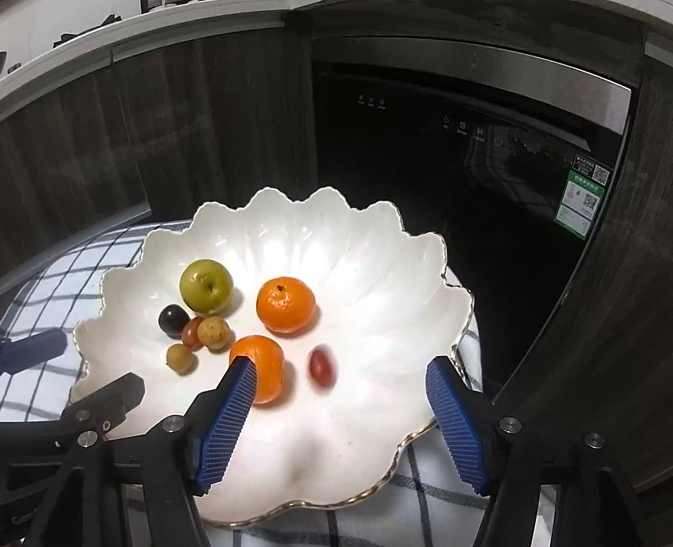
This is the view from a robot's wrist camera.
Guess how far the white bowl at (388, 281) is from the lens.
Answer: approximately 10.1 inches
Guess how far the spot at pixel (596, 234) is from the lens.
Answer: approximately 10.0 inches
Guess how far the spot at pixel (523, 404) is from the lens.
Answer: approximately 17.2 inches
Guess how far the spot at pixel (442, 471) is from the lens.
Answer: approximately 6.3 inches
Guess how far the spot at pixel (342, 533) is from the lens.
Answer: approximately 5.4 inches
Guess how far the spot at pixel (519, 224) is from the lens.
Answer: approximately 13.7 inches
